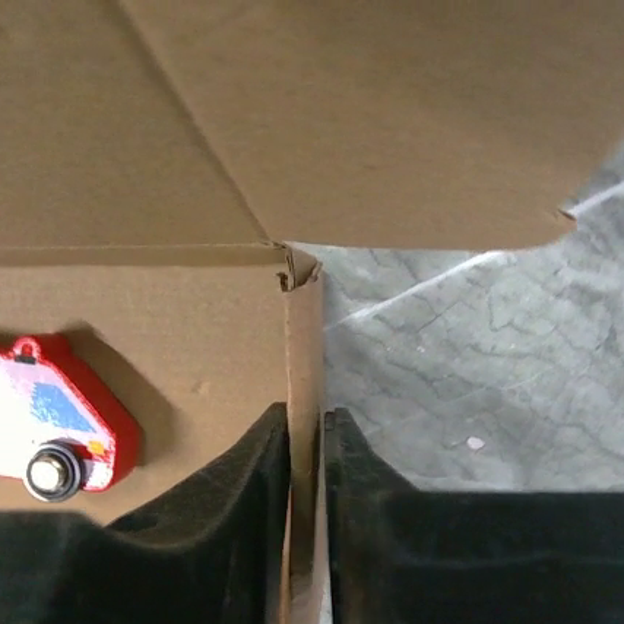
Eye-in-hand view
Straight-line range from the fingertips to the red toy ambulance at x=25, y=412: 8 cm.
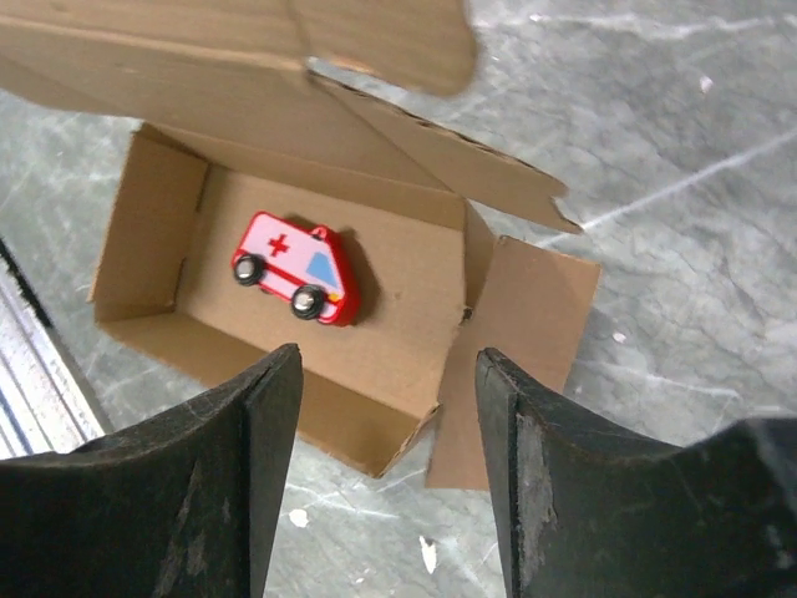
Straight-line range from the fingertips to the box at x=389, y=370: 9 cm.
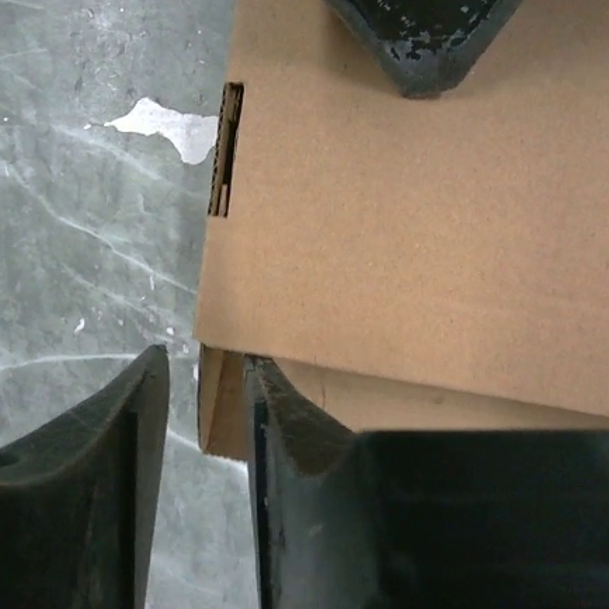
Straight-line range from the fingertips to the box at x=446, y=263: 6 cm.
